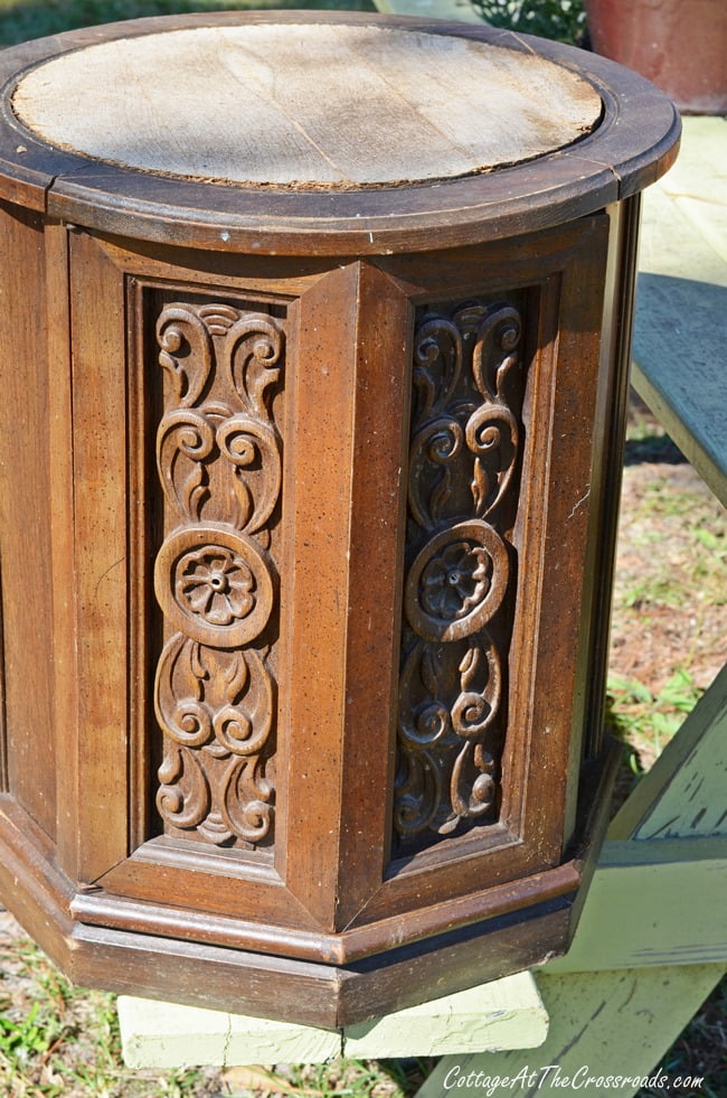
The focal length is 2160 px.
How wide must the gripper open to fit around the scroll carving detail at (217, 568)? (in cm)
7.3cm.
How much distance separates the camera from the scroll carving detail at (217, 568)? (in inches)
51.5in.
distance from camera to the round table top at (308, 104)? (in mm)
1387mm.
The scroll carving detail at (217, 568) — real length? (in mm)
322mm.
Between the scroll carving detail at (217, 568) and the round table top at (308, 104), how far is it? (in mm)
312mm.
